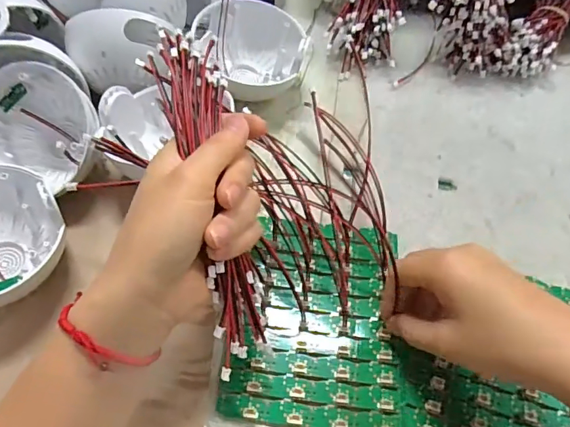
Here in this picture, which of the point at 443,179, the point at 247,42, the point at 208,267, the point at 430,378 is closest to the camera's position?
the point at 208,267

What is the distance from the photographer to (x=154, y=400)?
0.314m

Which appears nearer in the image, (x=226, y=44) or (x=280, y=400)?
(x=280, y=400)

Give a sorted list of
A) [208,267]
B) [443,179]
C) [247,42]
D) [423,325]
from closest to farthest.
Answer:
1. [208,267]
2. [423,325]
3. [443,179]
4. [247,42]

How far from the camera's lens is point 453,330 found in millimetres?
276

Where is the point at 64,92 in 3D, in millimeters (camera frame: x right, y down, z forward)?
(-202, -111, 420)

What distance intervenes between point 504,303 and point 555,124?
30.8 cm

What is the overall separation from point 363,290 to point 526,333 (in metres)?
0.134

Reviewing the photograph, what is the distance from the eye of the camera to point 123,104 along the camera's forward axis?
1.327 feet

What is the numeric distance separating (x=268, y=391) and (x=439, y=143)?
29.6 centimetres

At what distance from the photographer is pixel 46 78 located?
0.401 meters

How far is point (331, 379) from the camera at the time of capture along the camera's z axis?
0.329 m

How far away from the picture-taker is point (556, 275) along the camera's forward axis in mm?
386

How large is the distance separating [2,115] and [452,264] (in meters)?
0.395

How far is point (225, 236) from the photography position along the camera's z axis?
252 millimetres

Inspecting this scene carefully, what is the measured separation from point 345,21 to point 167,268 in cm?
38.4

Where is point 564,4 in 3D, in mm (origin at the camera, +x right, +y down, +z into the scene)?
(313, -235, 535)

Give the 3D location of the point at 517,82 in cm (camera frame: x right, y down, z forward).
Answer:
(25.9, -14.7, 53.1)

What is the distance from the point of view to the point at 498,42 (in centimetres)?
51.0

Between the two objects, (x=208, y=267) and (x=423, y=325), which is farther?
(x=423, y=325)

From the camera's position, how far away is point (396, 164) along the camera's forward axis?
1.482 ft

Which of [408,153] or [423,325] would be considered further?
[408,153]

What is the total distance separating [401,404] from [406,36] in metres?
0.428
